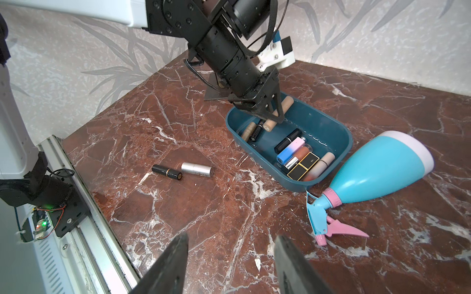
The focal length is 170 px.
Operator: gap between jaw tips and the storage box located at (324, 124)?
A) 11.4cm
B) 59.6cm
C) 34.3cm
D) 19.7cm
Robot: C
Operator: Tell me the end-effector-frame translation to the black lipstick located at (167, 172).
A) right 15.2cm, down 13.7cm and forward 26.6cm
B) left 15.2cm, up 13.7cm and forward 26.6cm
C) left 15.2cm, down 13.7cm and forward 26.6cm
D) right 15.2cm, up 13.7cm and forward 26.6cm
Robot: C
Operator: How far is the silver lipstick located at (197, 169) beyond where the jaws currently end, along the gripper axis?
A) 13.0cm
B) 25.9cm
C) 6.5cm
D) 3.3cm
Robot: B
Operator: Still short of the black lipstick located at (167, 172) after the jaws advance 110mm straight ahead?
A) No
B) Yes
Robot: B
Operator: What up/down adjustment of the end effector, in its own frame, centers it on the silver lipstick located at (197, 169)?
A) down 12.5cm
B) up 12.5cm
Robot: A
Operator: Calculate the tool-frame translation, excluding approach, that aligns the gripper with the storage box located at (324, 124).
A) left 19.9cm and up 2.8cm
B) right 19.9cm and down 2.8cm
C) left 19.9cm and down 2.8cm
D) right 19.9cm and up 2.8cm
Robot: B
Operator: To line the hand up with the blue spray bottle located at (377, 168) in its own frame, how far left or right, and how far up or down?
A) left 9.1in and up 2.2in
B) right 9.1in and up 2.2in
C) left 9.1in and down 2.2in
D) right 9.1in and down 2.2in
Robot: D
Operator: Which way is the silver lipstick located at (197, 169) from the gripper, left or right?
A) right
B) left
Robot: B
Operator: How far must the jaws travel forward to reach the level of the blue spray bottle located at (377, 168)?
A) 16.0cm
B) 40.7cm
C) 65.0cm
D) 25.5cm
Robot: A
